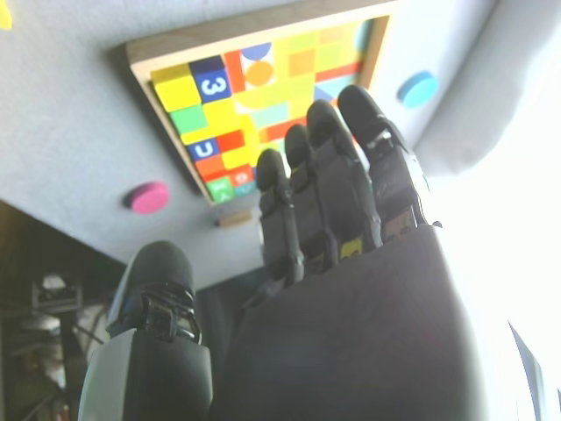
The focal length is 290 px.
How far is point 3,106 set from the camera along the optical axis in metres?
0.210

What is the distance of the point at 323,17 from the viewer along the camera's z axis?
22.1 cm

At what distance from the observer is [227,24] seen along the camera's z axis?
0.217 meters

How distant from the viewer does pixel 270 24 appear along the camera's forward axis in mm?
217

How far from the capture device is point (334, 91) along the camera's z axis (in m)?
0.306

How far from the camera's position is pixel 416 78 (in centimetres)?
35.2
